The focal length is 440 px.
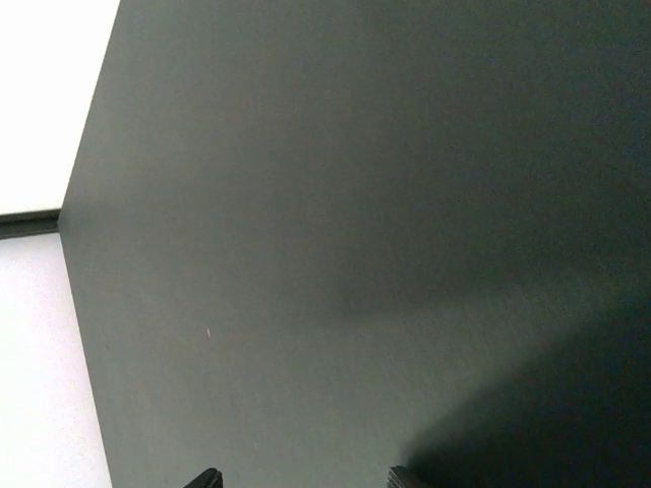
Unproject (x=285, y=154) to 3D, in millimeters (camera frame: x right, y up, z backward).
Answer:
(-12, 26, -129)

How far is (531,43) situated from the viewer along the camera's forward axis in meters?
0.071

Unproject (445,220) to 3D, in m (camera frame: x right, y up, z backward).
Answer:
(0.023, 0.005, -0.089)

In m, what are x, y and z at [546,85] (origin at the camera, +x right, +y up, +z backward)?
(0.034, 0.025, -0.070)

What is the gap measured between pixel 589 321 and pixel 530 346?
11mm

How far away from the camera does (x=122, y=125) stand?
26.4 cm

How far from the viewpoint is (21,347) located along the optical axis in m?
0.554

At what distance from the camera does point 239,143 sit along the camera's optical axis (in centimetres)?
14.9

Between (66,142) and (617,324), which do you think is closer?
(617,324)

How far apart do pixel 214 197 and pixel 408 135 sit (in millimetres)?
100

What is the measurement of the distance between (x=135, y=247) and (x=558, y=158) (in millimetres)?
263

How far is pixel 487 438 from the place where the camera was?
8.8 cm

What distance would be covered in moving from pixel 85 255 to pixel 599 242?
476 millimetres

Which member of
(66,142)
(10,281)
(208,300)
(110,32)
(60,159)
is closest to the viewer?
(208,300)

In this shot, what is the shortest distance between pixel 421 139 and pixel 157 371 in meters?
0.253

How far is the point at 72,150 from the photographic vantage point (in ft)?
1.374

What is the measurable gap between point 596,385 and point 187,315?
0.185 meters

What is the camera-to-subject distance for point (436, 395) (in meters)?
0.097

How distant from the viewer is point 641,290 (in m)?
0.065

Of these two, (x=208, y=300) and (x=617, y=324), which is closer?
(x=617, y=324)

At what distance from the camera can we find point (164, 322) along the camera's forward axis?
25.3 centimetres

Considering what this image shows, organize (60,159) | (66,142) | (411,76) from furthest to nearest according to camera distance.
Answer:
1. (60,159)
2. (66,142)
3. (411,76)

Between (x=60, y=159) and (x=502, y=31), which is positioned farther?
(x=60, y=159)
